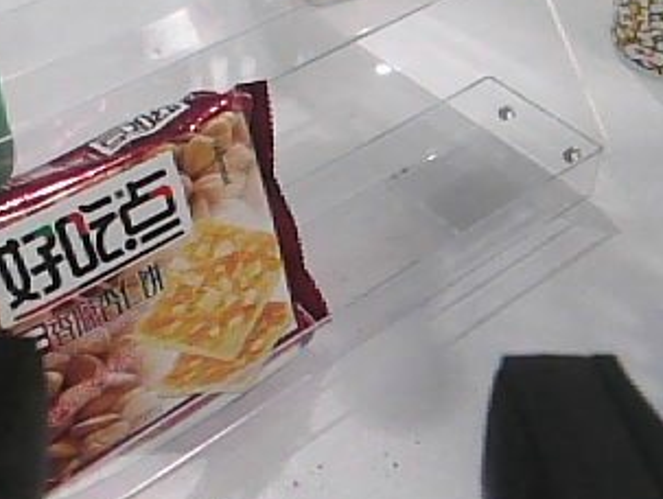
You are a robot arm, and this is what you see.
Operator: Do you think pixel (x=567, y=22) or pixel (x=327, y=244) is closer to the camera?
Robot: pixel (x=327, y=244)
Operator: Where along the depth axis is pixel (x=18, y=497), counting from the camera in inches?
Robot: 4.0
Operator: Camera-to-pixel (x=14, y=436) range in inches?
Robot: 3.9
